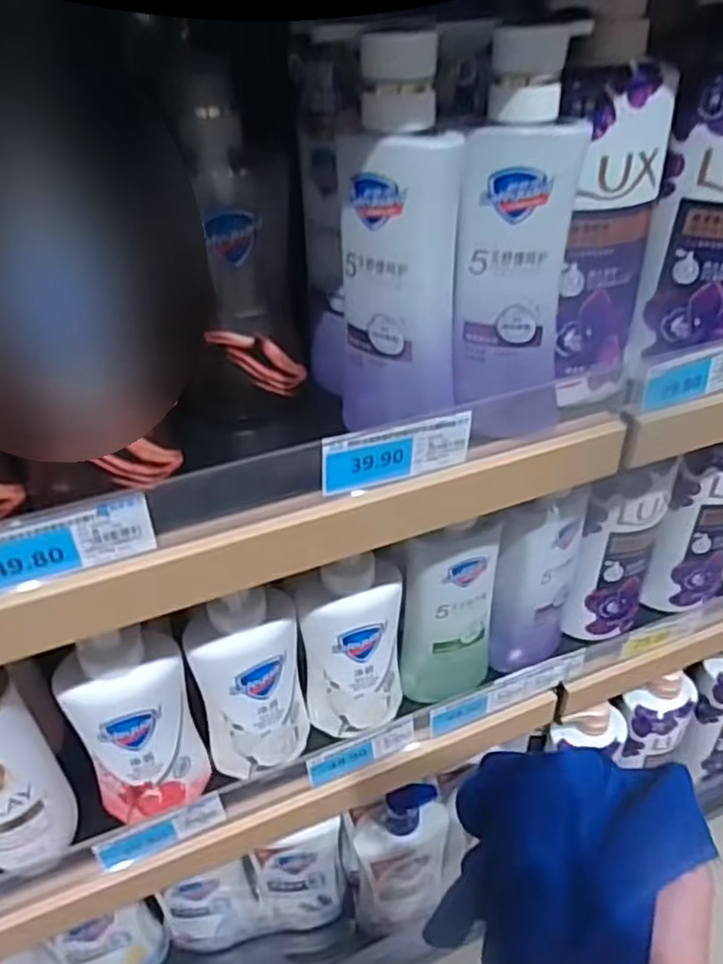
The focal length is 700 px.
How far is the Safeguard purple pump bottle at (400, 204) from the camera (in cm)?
39.5
